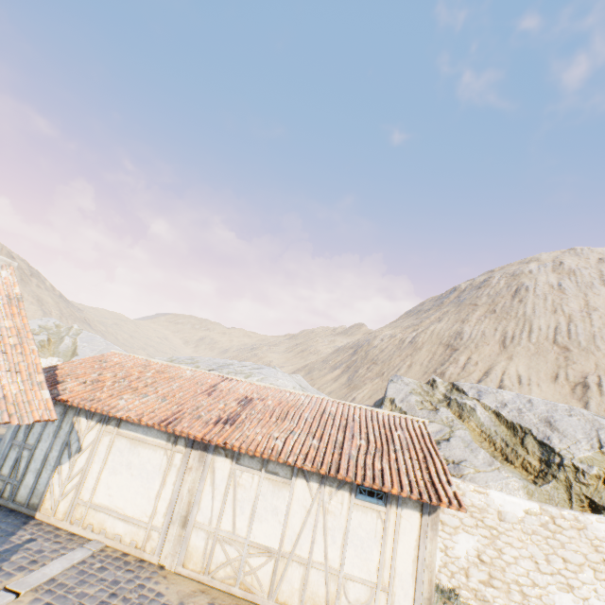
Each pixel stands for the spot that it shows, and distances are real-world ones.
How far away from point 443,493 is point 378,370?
45057mm

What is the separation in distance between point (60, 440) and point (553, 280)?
71382 millimetres

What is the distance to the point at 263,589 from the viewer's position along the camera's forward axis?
6.68 meters

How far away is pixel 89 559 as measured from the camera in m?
6.84

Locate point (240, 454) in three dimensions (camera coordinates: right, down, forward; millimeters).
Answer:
(-1565, 3834, 7645)

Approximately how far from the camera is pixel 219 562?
6.97 metres

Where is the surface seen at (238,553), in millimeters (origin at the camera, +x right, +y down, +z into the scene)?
(-1472, 5788, 6977)

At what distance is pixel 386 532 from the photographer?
666cm

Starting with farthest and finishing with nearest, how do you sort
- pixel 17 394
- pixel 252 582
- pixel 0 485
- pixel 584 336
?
pixel 584 336, pixel 0 485, pixel 252 582, pixel 17 394

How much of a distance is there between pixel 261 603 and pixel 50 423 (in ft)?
24.1

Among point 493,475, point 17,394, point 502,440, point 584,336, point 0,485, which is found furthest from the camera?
point 584,336

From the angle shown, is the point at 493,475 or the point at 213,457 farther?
the point at 493,475

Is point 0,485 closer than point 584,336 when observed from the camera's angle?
Yes

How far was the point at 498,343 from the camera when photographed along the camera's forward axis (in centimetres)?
4319

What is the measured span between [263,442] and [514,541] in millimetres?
8105

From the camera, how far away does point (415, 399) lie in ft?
57.6

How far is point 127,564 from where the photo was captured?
6.93 m

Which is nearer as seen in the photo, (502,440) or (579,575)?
(579,575)

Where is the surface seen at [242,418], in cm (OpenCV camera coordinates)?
(-163, 315, 823)

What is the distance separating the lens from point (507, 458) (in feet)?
42.7

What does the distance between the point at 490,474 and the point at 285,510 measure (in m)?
8.36

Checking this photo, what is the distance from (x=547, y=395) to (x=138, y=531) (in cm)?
3832

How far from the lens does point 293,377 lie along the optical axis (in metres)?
28.7
